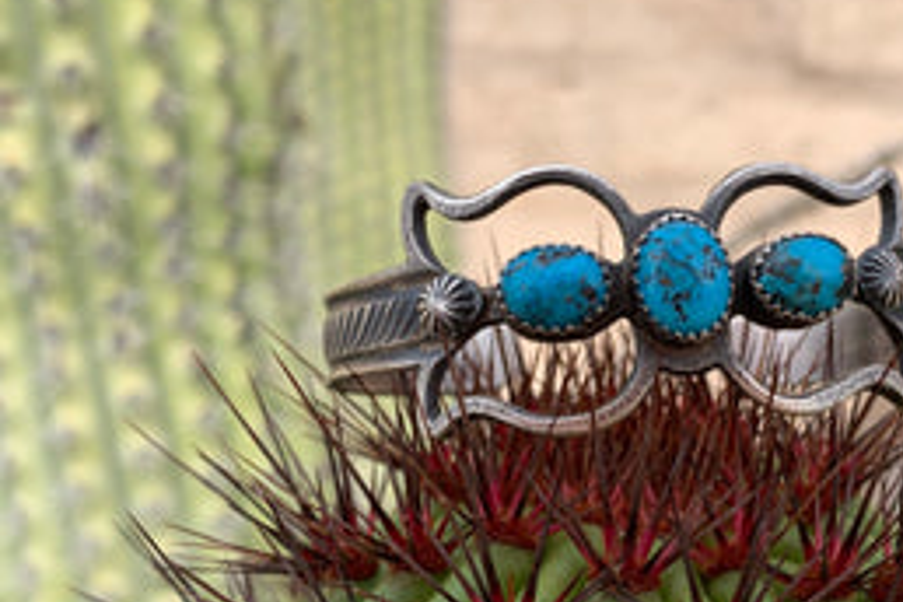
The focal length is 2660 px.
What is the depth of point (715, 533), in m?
0.245
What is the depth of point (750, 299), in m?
0.271
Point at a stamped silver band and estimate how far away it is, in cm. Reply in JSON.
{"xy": [663, 306], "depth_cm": 26.1}
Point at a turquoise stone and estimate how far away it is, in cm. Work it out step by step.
Position in the image: (684, 278)
Endpoints: (673, 218), (691, 337)
Size in pixels = sqrt((691 - 673)^2 + (337 - 218)^2) = 120 px
Physical size ≈ 1.2 cm
Depth = focal length * physical size / size in pixels = 2660 * 1.2 / 120 = 26.6 cm
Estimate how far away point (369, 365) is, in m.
0.281
